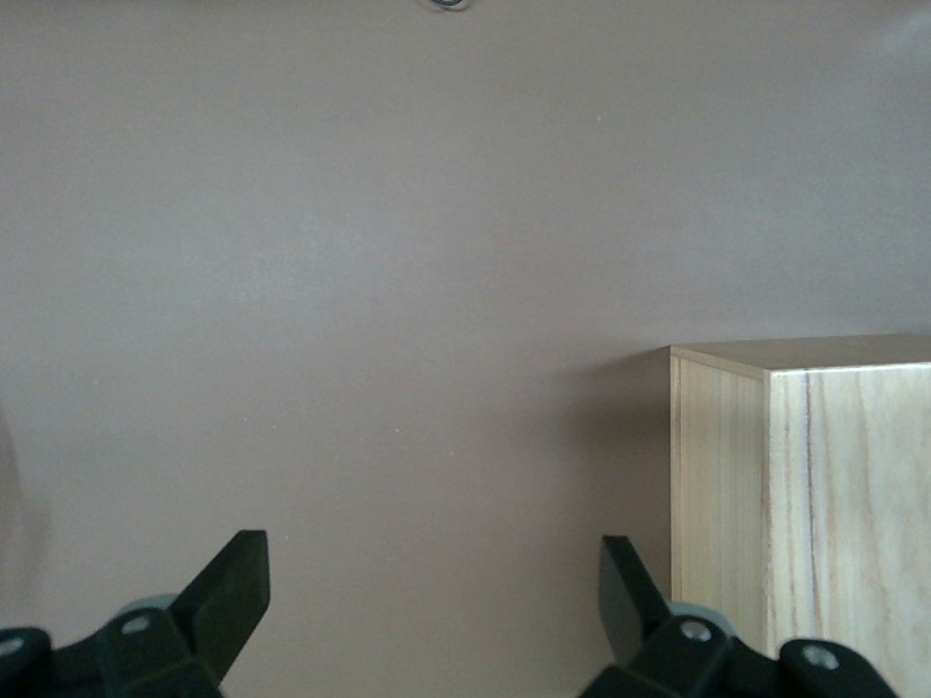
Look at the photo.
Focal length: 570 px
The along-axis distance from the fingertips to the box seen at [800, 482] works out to 25.6 cm.
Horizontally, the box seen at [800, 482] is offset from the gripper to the right.
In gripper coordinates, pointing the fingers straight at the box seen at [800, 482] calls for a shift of 26.0 cm right and 5.6 cm down.
